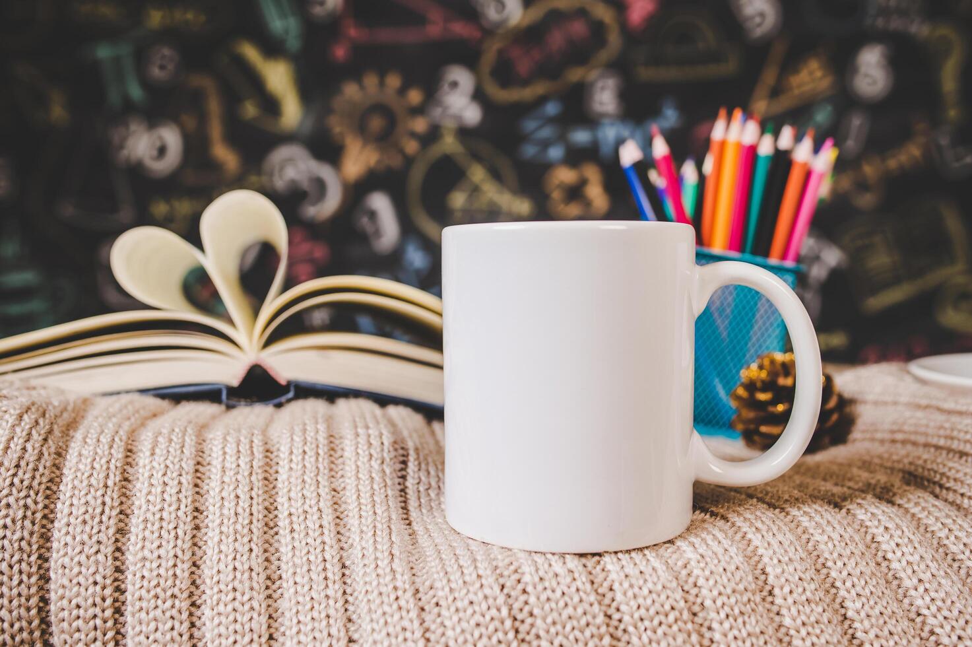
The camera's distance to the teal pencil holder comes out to 14.9 in.
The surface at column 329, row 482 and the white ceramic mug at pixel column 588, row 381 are 4.2 in apart.
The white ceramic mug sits 10.2 in from the camera.
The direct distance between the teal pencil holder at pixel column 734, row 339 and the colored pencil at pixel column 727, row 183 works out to 3.0 in.
